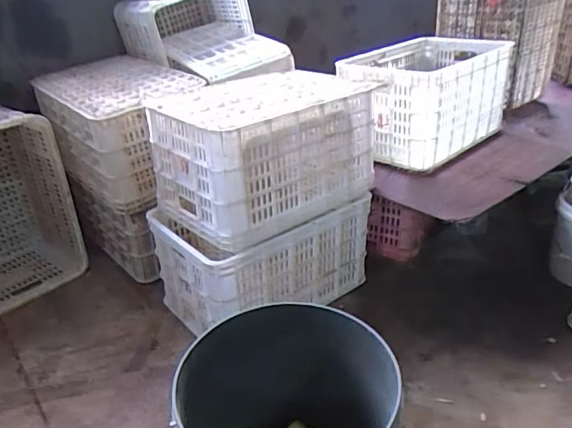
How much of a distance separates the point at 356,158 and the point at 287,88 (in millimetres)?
275

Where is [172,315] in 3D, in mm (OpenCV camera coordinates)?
(-323, 287, 1368)

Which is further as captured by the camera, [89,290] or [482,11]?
[482,11]

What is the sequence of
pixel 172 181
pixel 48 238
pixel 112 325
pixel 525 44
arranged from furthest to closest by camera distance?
1. pixel 525 44
2. pixel 48 238
3. pixel 112 325
4. pixel 172 181

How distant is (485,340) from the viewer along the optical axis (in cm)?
121.7

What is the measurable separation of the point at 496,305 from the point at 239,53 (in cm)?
108.3

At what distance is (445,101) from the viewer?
55.63 inches

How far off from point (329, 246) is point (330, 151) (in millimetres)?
253

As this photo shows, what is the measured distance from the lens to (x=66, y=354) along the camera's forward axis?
1.255 m

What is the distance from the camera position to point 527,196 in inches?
76.73

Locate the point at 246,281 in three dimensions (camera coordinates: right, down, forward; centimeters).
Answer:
(-9.4, 16.1, 114.2)

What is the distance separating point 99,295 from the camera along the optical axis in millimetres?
1489

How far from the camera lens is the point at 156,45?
5.378 feet

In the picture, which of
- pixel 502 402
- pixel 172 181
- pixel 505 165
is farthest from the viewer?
pixel 505 165

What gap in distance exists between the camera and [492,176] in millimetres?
1445

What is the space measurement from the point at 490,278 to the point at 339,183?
0.534 meters

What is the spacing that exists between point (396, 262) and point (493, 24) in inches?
40.00

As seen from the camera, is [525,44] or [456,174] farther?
[525,44]

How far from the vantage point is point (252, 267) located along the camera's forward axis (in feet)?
3.701

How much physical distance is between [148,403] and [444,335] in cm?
74.2

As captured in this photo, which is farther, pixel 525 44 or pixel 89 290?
pixel 525 44

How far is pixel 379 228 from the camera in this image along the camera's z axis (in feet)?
5.099

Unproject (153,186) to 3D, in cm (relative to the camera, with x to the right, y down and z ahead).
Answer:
(-38.8, -7.9, 140.8)
